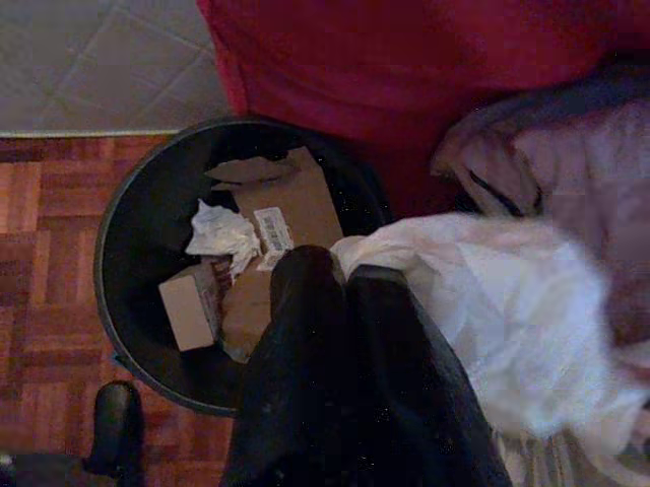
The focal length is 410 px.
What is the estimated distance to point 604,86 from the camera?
0.953 feet

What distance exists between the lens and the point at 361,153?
42.4 centimetres

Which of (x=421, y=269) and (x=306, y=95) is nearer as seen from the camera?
(x=421, y=269)

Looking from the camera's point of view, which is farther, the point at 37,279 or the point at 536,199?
the point at 37,279

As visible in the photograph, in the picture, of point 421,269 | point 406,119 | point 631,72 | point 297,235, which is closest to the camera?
point 421,269

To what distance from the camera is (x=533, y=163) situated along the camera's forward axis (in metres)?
0.31

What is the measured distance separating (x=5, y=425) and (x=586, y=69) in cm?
85.2

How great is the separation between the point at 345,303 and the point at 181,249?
1.595 ft

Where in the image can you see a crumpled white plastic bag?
[508,325]

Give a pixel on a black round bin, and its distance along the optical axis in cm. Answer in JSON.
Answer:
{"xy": [127, 255], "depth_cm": 42.1}

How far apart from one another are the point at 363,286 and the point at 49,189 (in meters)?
0.77

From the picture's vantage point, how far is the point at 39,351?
0.64 m

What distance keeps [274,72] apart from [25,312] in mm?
615

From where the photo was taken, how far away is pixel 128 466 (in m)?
0.60

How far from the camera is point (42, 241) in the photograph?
0.67 meters

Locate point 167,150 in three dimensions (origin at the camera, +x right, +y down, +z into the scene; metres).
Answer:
(-0.154, -0.087, 0.398)

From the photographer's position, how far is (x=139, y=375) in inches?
14.76

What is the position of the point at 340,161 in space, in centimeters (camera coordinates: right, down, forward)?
(1.6, -7.8, 41.2)

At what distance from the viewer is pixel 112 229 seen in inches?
15.36
